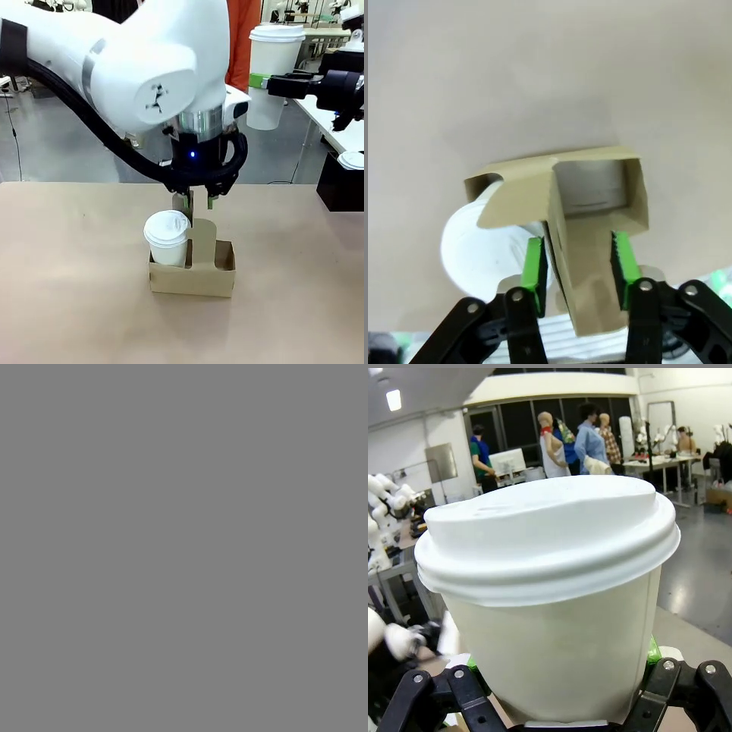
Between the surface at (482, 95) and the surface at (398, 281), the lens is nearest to the surface at (482, 95).
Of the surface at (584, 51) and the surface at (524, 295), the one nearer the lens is the surface at (524, 295).
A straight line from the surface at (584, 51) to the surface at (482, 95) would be 5.5 inches long.
